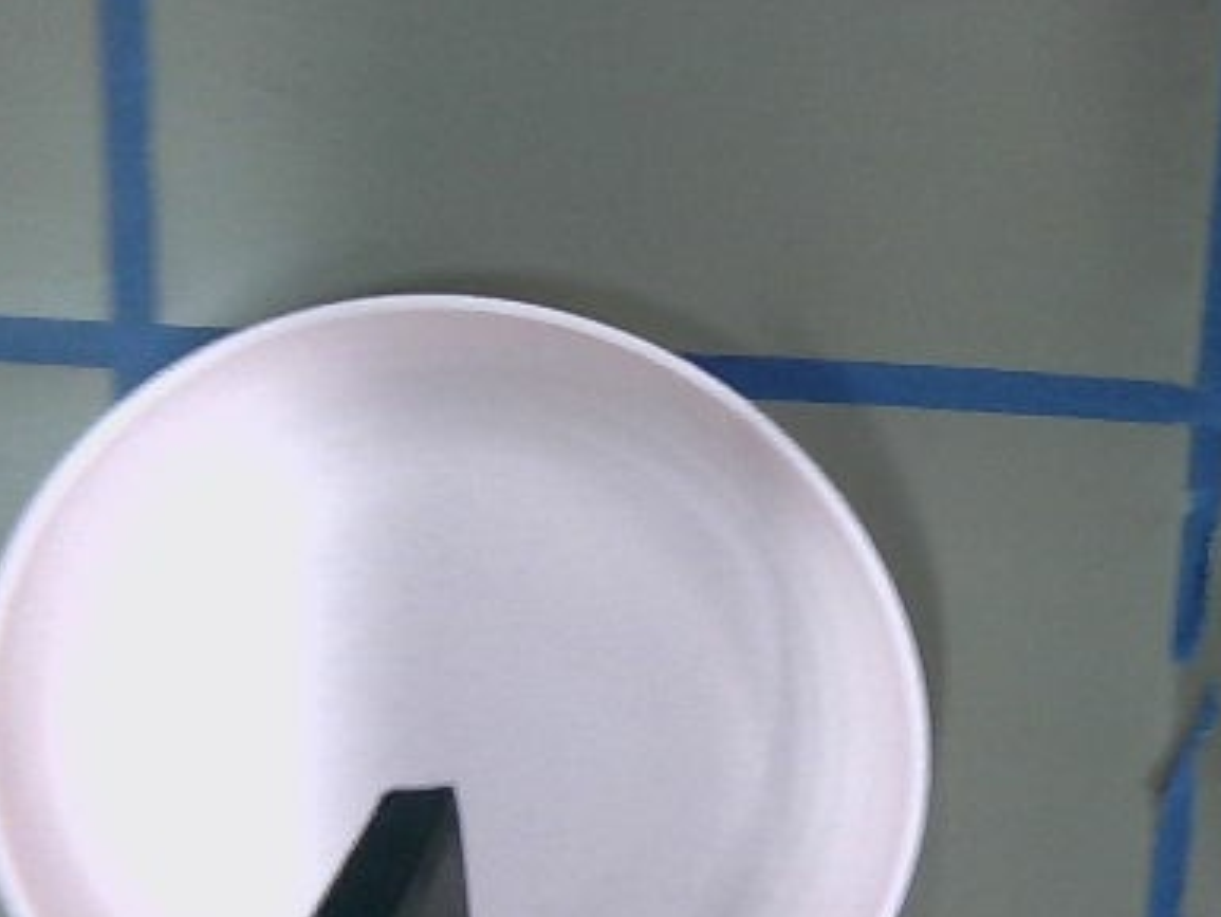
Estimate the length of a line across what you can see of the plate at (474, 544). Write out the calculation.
Real span ≈ 19.9 cm
Opposite edges: (8, 547), (906, 890)
Apparent span = sqrt((906 - 8)^2 + (890 - 547)^2) = 961 px
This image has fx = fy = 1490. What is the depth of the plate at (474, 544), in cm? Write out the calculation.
Distance = focal length * real span / apparent span = 1490 * 19.9 / 961 = 30.9 cm
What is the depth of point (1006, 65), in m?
0.33
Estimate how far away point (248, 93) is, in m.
0.31
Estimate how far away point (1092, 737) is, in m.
0.36
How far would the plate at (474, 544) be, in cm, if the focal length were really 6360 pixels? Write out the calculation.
Distance = focal length * real span / apparent span = 6360 * 19.9 / 961 = 131.7 cm
